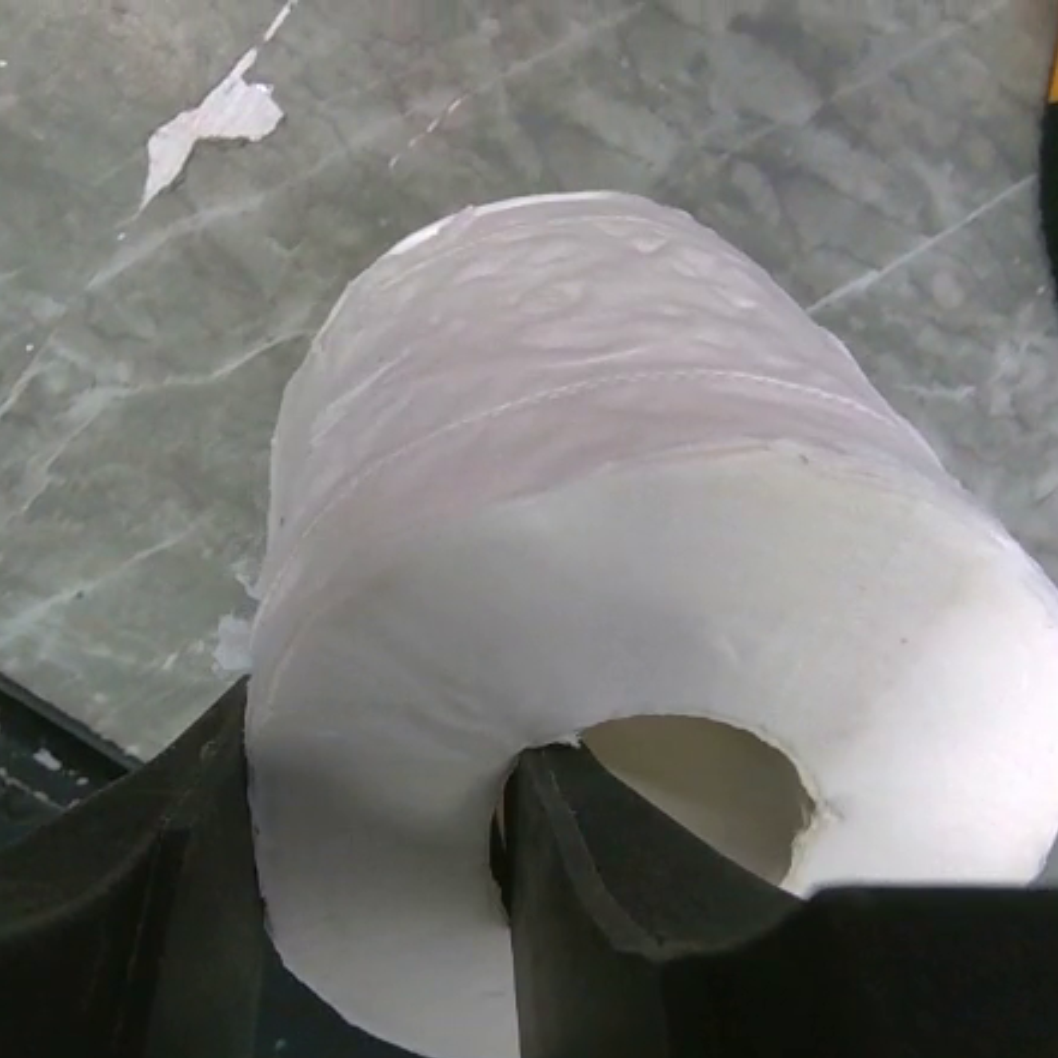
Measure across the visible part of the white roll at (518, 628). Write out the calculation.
Actual size: about 7.9 cm
Edges: (247, 728), (943, 473)
Size in pixels = sqrt((943 - 247)^2 + (728 - 473)^2) = 741 px
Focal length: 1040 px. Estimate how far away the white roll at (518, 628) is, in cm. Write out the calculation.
Depth = focal length * actual size / size in pixels = 1040 * 7.9 / 741 = 11.1 cm
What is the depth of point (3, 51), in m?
0.197
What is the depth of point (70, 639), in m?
0.234
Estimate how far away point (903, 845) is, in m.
0.127
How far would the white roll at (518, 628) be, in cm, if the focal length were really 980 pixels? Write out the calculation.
Depth = focal length * actual size / size in pixels = 980 * 7.9 / 741 = 10.4 cm
